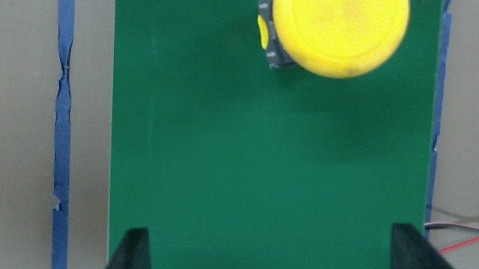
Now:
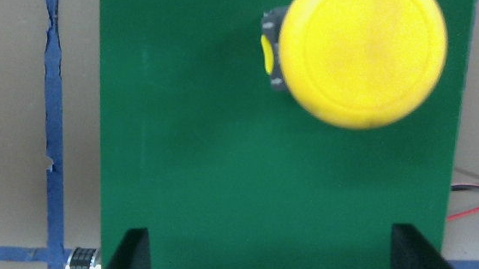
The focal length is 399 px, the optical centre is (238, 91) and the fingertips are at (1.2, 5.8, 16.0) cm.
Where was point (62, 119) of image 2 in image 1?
[69, 161]
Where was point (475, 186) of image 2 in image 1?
[452, 224]
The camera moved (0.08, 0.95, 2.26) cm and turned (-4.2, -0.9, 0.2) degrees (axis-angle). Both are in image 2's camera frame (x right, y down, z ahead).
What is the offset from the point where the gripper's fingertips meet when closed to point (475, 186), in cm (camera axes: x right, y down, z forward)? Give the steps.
Match in image 1: (452, 224)
Lens distortion: small
With the camera's turn undone = (452, 224) rotated by (4.2, 0.9, -0.2) degrees = (456, 192)
Parallax in x = 456 - 475 = -19 px
Pixels from centre = 456 - 238 = 218 px
Depth = (focal length * move right - pixels from centre * move ahead) / parallax = (399 * 0.08 - 218 * 2.26) / (-19) = (31.92 - 492.68) / (-19) = -460.76 / (-19) = 24.3 cm
Right of the camera = (x - centre x) * depth / focal length = (475 - 238) * 24.3 / 399 = 14.4 cm
Down from the camera = (y - centre y) * depth / focal length = (186 - 91) * 24.3 / 399 = 5.8 cm
From the fingertips = (right, down, depth) - fingertips = (14.4, 5.8, 24.3) - (1.2, 5.8, 16.0) = (13.2, 0.0, 8.3) cm
Would closing now pinch that exact spot? no
